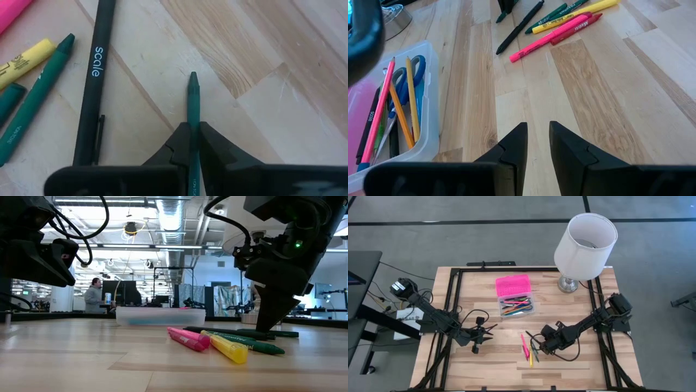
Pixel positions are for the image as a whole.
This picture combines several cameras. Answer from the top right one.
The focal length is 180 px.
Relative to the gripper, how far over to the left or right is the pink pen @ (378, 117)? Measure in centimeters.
21.0 cm to the left, more or less.
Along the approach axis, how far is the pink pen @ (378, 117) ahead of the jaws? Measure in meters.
0.119 m.
